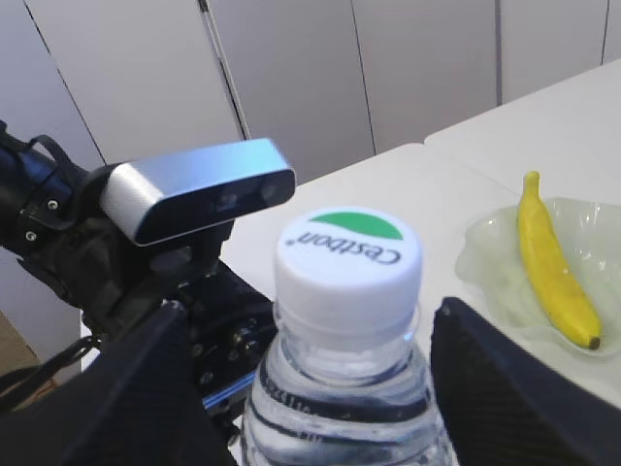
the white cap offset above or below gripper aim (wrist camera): 0.6 inches up.
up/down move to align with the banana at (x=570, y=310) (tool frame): 7.5 inches down.
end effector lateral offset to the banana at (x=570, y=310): 9.7 inches to the right.
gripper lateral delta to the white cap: 0.3 inches to the right.
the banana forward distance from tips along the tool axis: 10.3 inches.
